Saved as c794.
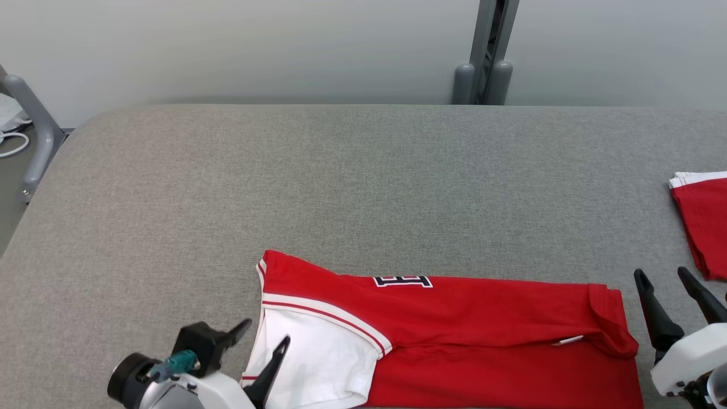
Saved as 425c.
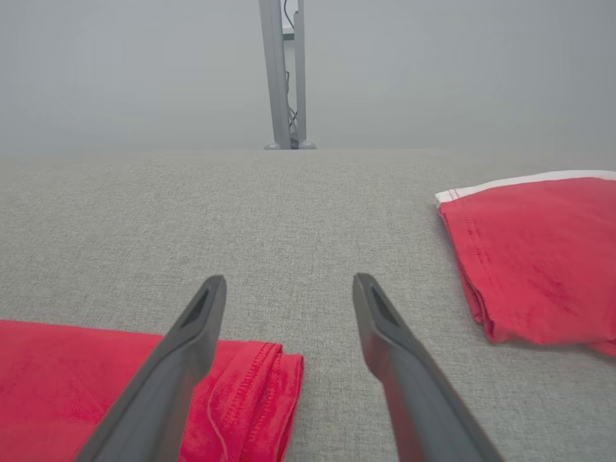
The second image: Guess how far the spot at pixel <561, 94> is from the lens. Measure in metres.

0.593 meters

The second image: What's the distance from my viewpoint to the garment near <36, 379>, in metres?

0.162 meters

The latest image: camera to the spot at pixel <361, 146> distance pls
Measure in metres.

0.688 meters

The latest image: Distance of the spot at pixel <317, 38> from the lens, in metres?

0.574 meters

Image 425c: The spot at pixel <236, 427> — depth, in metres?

0.135 meters

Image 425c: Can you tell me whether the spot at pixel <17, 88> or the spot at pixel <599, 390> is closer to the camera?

The spot at pixel <599, 390>

